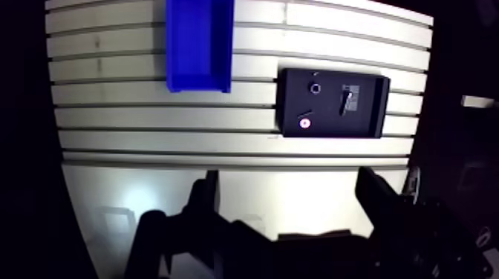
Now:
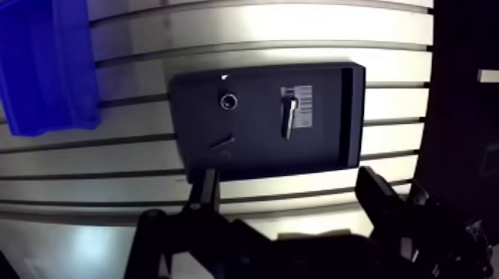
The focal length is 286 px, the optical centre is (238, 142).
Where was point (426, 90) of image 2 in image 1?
[421, 97]
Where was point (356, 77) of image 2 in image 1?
[384, 84]
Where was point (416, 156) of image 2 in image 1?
[412, 140]
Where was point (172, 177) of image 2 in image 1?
[266, 135]
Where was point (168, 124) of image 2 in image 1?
[273, 98]
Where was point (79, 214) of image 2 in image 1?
[178, 162]
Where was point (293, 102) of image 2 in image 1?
[350, 94]
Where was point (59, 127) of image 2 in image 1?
[200, 88]
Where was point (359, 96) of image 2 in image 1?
[385, 96]
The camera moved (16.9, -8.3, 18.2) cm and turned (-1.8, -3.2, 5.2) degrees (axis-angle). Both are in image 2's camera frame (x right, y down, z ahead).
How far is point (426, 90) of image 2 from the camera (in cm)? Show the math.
Same point in image 1: (421, 97)
Lens distortion: too large to triangulate
Depth by eye ≈ 32.0 cm
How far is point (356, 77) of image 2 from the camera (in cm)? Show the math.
Same point in image 1: (384, 84)
Lens distortion: too large to triangulate
Depth by eye ≈ 28.6 cm
